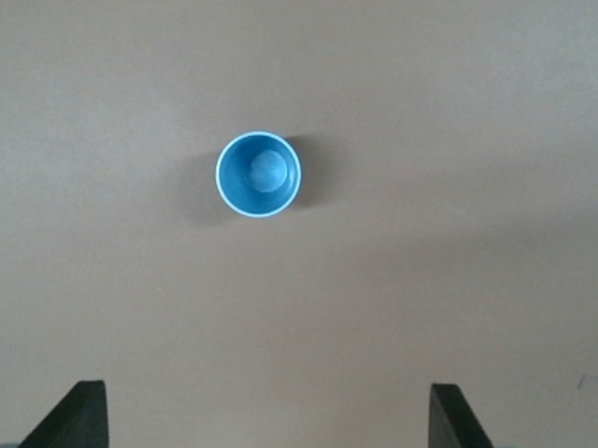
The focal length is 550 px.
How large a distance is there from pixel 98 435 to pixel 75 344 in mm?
520

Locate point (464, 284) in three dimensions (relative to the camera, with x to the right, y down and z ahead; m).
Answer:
(0.187, 0.069, 0.619)

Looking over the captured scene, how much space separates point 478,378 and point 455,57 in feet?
1.19

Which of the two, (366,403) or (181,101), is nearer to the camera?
(181,101)

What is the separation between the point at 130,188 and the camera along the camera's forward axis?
601 mm

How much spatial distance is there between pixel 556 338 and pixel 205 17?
532 millimetres

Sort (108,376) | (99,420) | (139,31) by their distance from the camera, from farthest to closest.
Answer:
(108,376) → (139,31) → (99,420)

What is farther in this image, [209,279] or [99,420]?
[209,279]

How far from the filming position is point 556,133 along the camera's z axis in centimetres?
59.7

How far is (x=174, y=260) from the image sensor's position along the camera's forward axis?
2.010ft

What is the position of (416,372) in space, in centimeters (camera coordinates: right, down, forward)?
(13.5, 17.1, 63.3)

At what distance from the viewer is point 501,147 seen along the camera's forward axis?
59.9cm

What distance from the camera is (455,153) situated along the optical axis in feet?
1.97

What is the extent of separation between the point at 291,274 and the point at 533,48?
1.186ft

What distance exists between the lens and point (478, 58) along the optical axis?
0.59 metres

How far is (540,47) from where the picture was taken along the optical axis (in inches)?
23.01

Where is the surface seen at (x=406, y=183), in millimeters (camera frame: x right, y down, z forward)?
(119, -45, 603)

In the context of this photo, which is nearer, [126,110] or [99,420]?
[99,420]

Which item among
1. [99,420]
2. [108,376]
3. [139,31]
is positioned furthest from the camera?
[108,376]

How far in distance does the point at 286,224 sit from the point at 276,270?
0.05 metres

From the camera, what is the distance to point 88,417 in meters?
0.14

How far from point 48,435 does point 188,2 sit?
53.5cm

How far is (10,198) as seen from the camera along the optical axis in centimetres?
60.1
